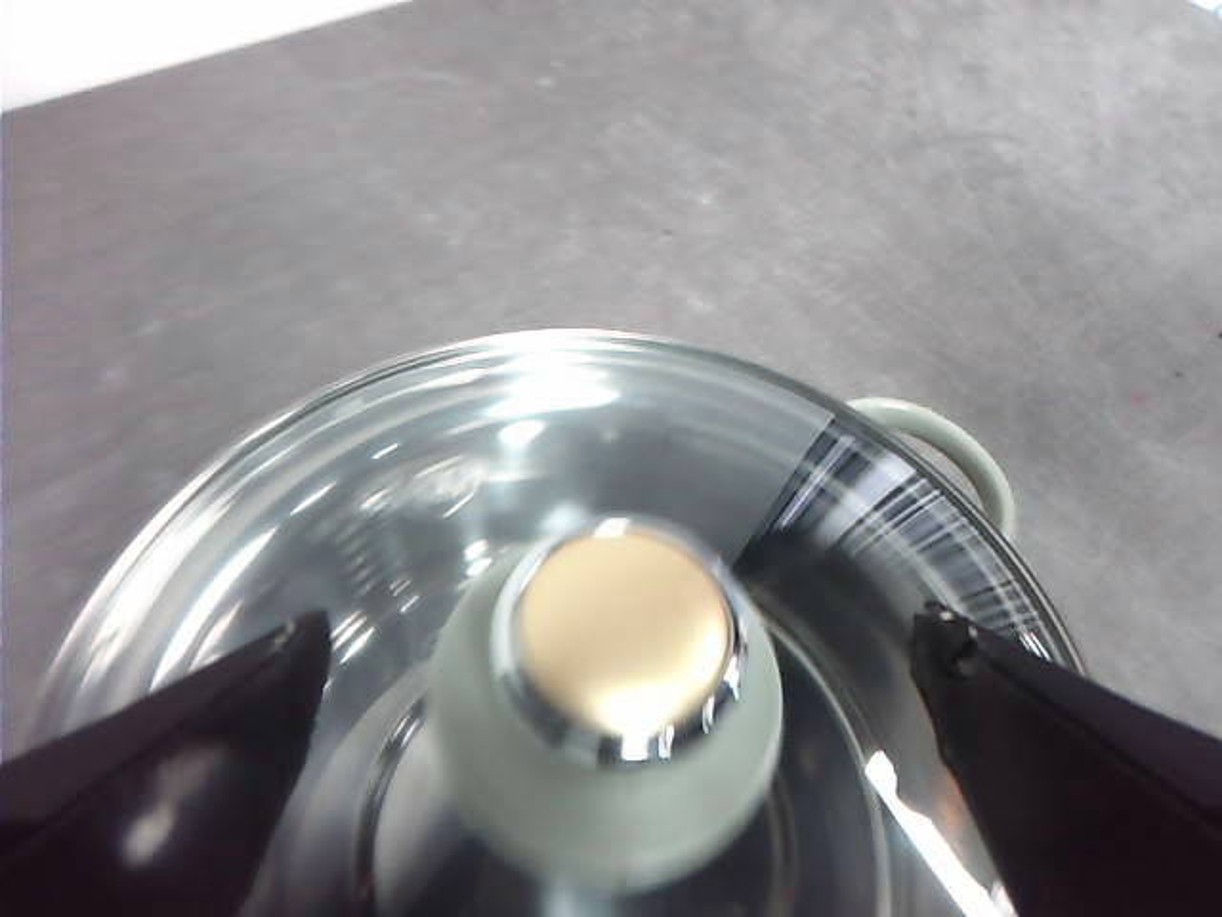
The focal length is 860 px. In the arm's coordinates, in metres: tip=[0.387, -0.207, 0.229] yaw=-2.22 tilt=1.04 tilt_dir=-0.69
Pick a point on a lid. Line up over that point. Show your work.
Lid: at (455, 476)
Where the gripper would land: (615, 695)
Error right in the image ~ -0.045 m
Error up in the image ~ 0.098 m
Image right, in the arm's axes = (cos(yaw), sin(yaw)) = (cos(-2.22), sin(-2.22)) = (-0.605, -0.797)
Image up, in the arm's axes = (-sin(yaw), cos(yaw)) = (0.797, -0.605)
Move = error right * image right + error up * image up = -0.045 * (-0.605, -0.797) + 0.098 * (0.797, -0.605) = (0.105, -0.023) m
Target = tip + move = (0.387, -0.207) + (0.105, -0.023) = (0.492, -0.230) m
Distance to move = sqrt(0.105**2 + (-0.023)**2) = 0.107 m
Lined up already (within 0.02 m)? 0.107 >= 0.02, so no
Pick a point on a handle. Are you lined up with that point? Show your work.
Handle: at (898, 415)
Where the gripper would land: (615, 695)
Error right in the image ~ 0.098 m
Error up in the image ~ 0.129 m
Image right, in the arm's axes = (cos(yaw), sin(yaw)) = (cos(-2.22), sin(-2.22)) = (-0.605, -0.797)
Image up, in the arm's axes = (-sin(yaw), cos(yaw)) = (0.797, -0.605)
Move = error right * image right + error up * image up = 0.098 * (-0.605, -0.797) + 0.129 * (0.797, -0.605) = (0.044, -0.156) m
Target = tip + move = (0.387, -0.207) + (0.044, -0.156) = (0.431, -0.363) m
Distance to move = sqrt(0.044**2 + (-0.156)**2) = 0.162 m
Lined up (within 0.02 m)? 0.162 >= 0.02, so no
